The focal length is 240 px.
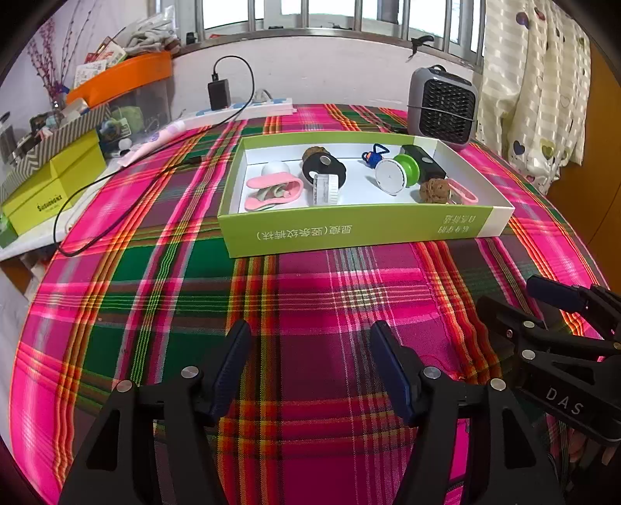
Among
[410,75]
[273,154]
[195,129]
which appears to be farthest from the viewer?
[410,75]

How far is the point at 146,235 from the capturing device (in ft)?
0.58

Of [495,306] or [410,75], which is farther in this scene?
[410,75]

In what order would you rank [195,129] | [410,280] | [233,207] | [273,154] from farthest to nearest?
1. [195,129]
2. [273,154]
3. [233,207]
4. [410,280]

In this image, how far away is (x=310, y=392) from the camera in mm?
103

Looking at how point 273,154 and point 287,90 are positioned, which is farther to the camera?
point 287,90

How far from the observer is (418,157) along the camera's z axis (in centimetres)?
22.5

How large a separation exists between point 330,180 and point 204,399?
6.23 inches

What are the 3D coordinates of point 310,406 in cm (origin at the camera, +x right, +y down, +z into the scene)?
(0.0, 6.7, 9.8)

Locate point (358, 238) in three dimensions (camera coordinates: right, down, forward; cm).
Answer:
(3.1, -1.7, 15.5)

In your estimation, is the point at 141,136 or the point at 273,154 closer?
the point at 273,154

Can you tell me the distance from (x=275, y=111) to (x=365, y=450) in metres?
0.51

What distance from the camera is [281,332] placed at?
0.406ft

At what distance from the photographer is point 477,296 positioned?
136mm

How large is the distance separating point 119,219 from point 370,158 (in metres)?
0.28

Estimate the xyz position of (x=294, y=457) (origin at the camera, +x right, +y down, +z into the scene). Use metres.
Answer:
(-0.007, 0.086, 0.081)

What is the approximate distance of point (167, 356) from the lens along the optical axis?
111 millimetres

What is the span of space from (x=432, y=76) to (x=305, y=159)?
248 millimetres

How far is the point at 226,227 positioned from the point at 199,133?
1.136 feet

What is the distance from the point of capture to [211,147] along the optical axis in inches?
11.83

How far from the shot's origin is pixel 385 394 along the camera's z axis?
0.10 m

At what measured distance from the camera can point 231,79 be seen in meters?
0.47

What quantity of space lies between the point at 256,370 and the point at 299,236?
0.08 m
